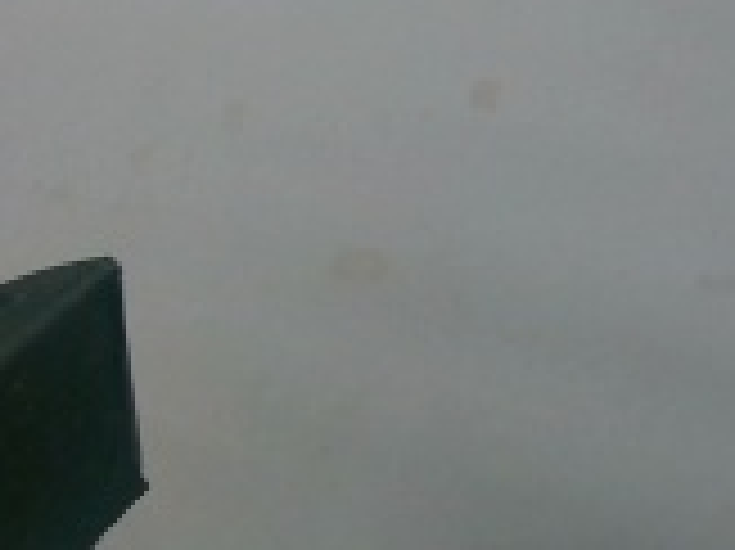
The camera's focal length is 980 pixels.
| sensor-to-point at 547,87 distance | 18.0 cm. |
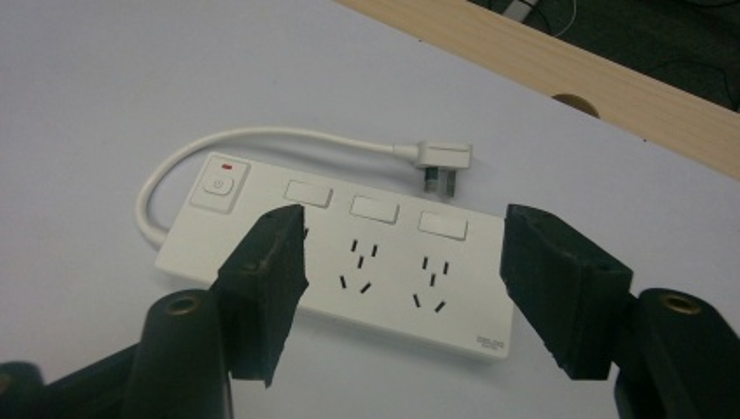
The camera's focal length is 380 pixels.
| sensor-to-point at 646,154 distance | 28.7 cm. |
